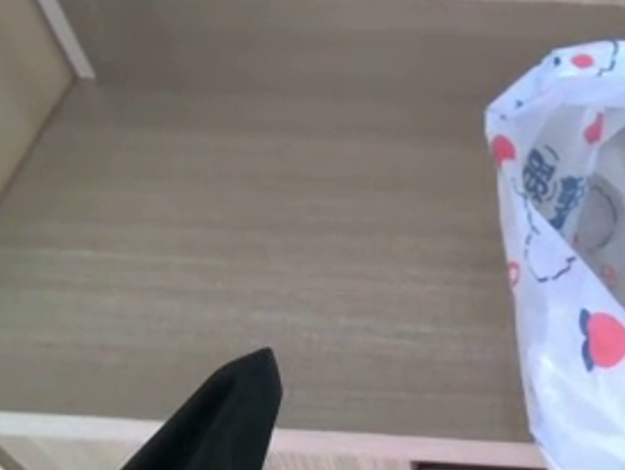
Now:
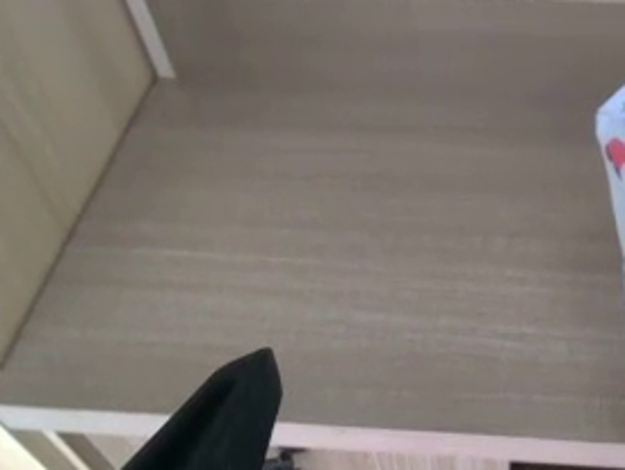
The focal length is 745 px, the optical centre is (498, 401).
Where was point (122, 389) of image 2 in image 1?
[19, 389]
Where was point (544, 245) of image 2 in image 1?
[449, 244]
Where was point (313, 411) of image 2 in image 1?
hidden
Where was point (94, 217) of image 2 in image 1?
[1, 218]
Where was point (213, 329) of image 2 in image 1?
[110, 329]
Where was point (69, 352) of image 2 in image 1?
out of view
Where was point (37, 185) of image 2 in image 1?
out of view
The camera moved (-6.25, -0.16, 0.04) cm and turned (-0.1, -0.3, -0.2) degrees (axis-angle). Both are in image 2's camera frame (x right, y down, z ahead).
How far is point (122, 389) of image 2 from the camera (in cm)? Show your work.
Match in image 1: (19, 389)
Lens distortion: too large to triangulate
Depth by eye ≈ 44.2 cm
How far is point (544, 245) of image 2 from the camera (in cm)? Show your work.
Match in image 1: (449, 244)
Lens distortion: small
Without the rotation = (449, 244) rotated by (0.1, 0.3, 0.2) degrees = (453, 243)
Shift in x = 453 - 544 = -91 px
Pixels from centre = 453 - 498 = -45 px
Depth = (focal length * move right - pixels from centre * move ahead) / shift = (745 * (-6.25) - (-45) * 0.04) / (-91) = (-4656.25 - (-1.8)) / (-91) = -4654.45 / (-91) = 51.1 cm
